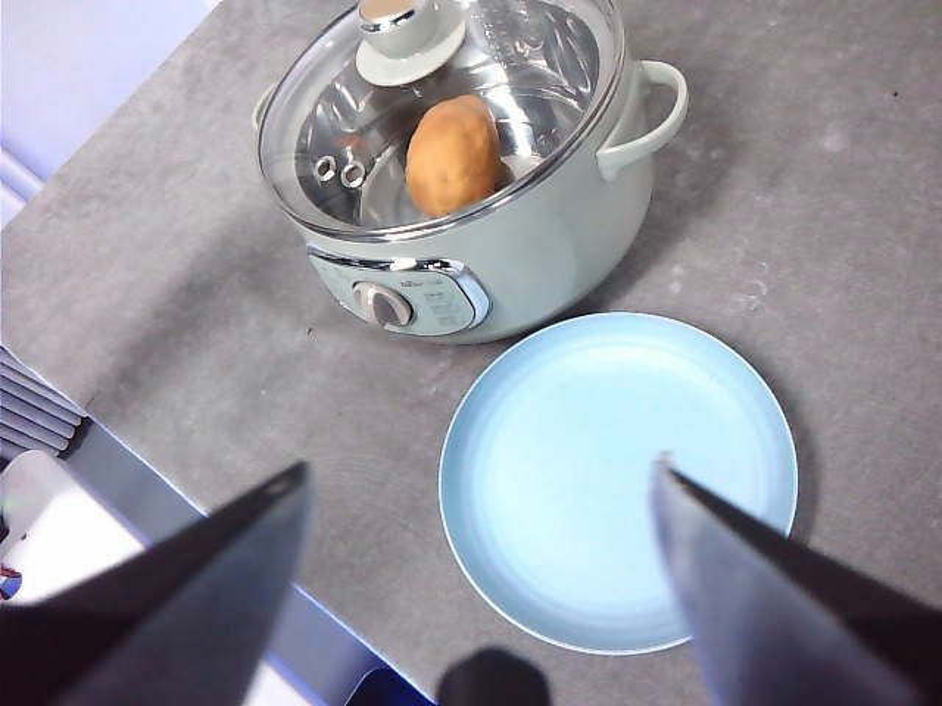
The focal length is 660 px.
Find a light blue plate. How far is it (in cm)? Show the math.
Pixel: (618, 480)
Edge pixels: (491, 605), (732, 350)
Apparent size = sqrt((732 - 491)**2 + (605 - 350)**2) = 351 px
Real size ~ 20.1 cm
Depth = focal length * real size / apparent size = 660 * 20.1 / 351 = 37.8 cm
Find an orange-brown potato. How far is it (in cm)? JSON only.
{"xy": [454, 156], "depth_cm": 43.0}
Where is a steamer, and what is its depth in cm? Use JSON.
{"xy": [501, 236], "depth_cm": 36.7}
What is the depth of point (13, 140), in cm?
130.8
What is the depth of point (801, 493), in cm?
36.1
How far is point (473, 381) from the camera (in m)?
0.461
